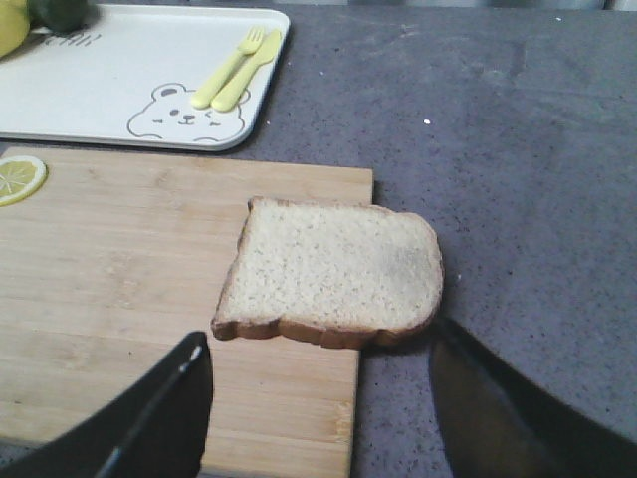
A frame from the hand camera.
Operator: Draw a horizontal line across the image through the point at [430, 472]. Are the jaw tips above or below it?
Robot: Above.
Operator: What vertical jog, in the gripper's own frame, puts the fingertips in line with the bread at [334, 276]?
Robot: 0.067m down.
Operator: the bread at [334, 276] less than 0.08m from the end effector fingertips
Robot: Nope.
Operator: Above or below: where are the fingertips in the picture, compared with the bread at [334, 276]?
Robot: Below.
